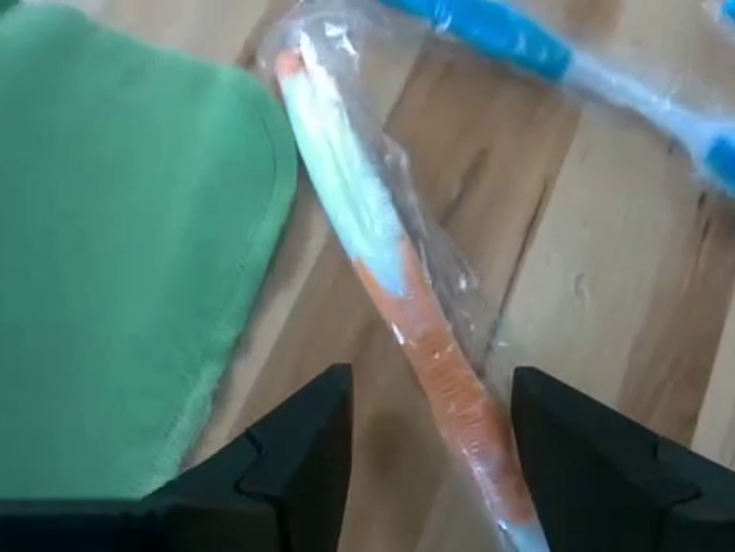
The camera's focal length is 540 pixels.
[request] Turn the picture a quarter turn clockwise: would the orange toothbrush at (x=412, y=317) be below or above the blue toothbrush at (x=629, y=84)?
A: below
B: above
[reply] B: above
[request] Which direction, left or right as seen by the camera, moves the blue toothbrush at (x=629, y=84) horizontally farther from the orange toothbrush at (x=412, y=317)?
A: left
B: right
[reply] B: right
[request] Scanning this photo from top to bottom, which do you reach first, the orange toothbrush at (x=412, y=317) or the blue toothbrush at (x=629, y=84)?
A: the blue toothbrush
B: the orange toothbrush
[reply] A: the blue toothbrush
